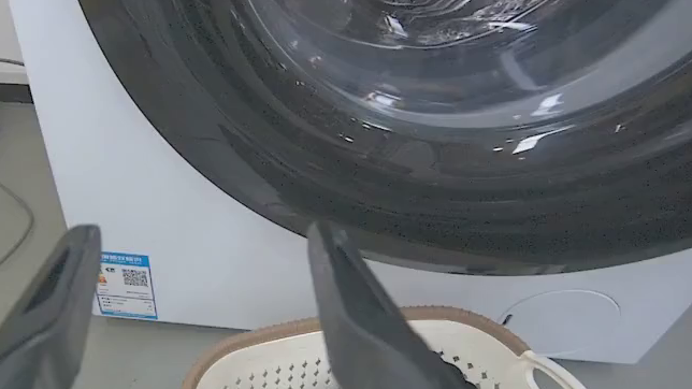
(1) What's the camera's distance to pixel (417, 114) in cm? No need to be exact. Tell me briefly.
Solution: Estimated at 43 cm.
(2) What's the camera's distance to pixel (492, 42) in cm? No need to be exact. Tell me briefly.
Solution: Estimated at 42 cm.
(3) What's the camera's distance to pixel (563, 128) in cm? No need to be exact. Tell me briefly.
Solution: Estimated at 41 cm.
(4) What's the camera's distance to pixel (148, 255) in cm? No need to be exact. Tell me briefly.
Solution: Estimated at 50 cm.
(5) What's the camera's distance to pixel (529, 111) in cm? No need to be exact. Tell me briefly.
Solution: Estimated at 42 cm.
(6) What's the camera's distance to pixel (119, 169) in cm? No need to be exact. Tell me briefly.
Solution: Estimated at 43 cm.
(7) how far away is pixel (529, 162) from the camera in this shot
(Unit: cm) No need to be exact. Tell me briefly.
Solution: Maybe 42 cm.
